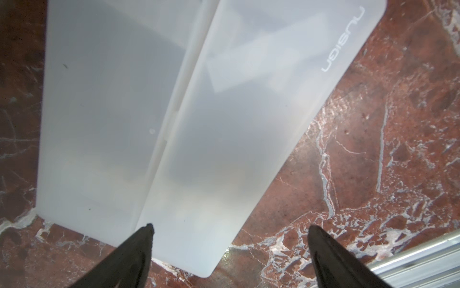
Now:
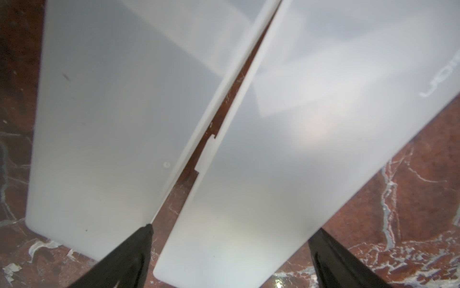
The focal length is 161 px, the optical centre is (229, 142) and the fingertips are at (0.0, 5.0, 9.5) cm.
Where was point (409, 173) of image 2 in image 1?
[337, 145]
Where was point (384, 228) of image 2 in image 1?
[325, 196]
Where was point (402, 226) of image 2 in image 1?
[338, 194]
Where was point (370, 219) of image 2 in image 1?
[313, 189]
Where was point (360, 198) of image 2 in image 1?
[302, 169]
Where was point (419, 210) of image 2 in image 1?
[349, 179]
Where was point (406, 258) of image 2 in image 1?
[345, 225]
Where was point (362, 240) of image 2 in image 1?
[308, 208]
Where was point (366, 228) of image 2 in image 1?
[310, 197]
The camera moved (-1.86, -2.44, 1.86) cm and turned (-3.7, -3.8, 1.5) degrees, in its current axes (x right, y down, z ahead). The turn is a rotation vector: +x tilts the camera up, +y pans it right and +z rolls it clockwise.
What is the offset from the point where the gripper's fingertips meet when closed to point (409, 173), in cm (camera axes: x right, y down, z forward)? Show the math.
In image 1: (337, 145)
Lens distortion: small
Without the rotation = (337, 145) rotated by (3.7, 3.8, -1.5) degrees = (353, 131)
Shift in x = 353 - 409 = -56 px
Pixels from centre = 353 - 229 = 124 px
Depth = (focal length * move right - pixels from centre * move ahead) / shift = (161 * (-1.86) - 124 * 1.86) / (-56) = (-299.46 - 230.64) / (-56) = -530.1 / (-56) = 9.5 cm
Right of the camera = (x - centre x) * depth / focal length = (409 - 229) * 9.5 / 161 = 10.6 cm
Down from the camera = (y - centre y) * depth / focal length = (173 - 142) * 9.5 / 161 = 1.8 cm
Offset = (right, down, depth) - fingertips = (10.6, 1.8, 9.5) - (0.0, 5.0, 9.5) = (10.6, -3.2, 0.0) cm
Is that point where the fingertips would close? no
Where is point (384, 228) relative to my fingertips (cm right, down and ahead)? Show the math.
In image 1: (325, 196)
Lens distortion: small
Without the rotation = (325, 196) rotated by (3.7, 3.8, -1.5) degrees = (339, 184)
Shift in x = 339 - 384 = -45 px
Pixels from centre = 339 - 229 = 110 px
Depth = (focal length * move right - pixels from centre * move ahead) / shift = (161 * (-1.86) - 110 * 1.86) / (-45) = (-299.46 - 204.6) / (-45) = -504.06 / (-45) = 11.2 cm
Right of the camera: about 10.9 cm
Down from the camera: about 5.6 cm
Offset = (right, down, depth) - fingertips = (10.9, 5.6, 11.2) - (0.0, 5.0, 9.5) = (10.9, 0.6, 1.7) cm
Is that point where the fingertips would close? no
